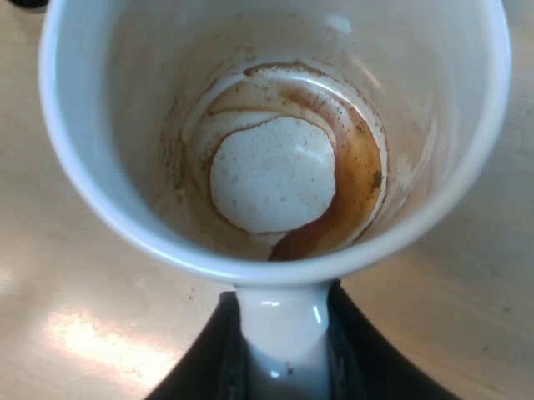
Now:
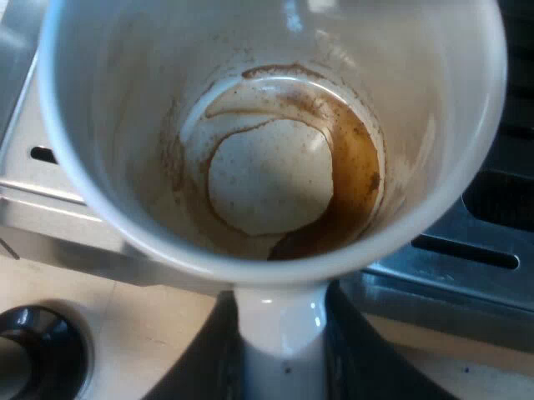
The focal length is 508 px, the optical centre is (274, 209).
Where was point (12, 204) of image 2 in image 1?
out of view
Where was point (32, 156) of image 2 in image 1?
out of view
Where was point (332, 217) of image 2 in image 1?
moved
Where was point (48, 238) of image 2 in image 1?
out of view
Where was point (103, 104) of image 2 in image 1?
moved
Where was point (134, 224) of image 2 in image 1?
moved
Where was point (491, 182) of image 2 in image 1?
out of view
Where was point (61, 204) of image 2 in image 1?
out of view
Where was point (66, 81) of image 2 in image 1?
moved
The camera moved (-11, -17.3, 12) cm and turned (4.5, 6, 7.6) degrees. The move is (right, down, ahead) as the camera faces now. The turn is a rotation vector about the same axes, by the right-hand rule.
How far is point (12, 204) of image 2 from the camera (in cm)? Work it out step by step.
In image 1: out of view, so can't triangulate
Estimated depth ≈ 19.4 cm
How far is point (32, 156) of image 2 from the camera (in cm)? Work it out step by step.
In image 1: out of view, so can't triangulate
Estimated depth ≈ 19.7 cm
